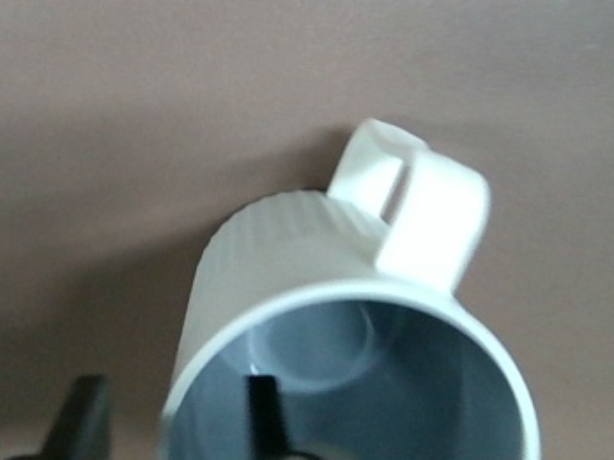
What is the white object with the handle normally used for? Holding drinks
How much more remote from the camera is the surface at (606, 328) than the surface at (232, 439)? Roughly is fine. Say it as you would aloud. Seven centimetres
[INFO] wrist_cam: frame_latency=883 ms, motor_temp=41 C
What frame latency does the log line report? 883 ms
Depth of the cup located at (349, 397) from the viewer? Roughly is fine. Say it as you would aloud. Twenty-two centimetres
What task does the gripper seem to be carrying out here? Reaching to grasp a mug
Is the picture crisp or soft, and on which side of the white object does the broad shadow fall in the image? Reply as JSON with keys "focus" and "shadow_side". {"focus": "soft", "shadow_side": "left"}
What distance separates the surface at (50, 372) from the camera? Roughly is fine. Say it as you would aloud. Twenty-three centimetres
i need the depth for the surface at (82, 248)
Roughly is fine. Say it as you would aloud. Twenty-two centimetres
